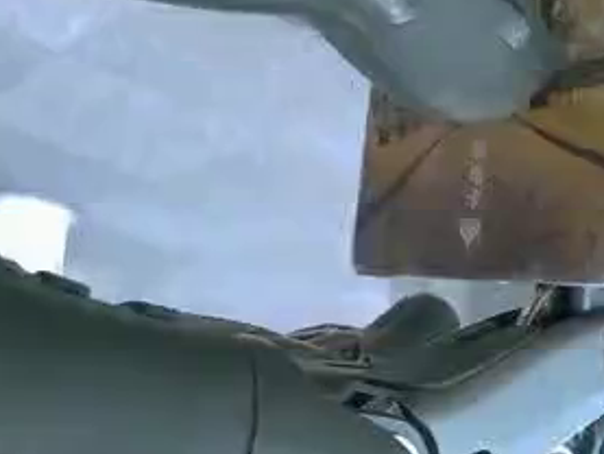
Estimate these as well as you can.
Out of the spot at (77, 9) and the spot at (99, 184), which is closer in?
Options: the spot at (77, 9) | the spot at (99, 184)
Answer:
the spot at (77, 9)
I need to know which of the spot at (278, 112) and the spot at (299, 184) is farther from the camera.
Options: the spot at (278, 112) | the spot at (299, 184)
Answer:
the spot at (299, 184)
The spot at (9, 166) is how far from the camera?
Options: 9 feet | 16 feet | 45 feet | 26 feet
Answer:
9 feet
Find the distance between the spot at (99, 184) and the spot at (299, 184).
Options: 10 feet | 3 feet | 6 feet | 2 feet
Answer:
2 feet
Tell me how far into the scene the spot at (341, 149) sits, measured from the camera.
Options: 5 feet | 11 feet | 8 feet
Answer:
8 feet
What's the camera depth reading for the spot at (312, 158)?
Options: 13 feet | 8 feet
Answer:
8 feet
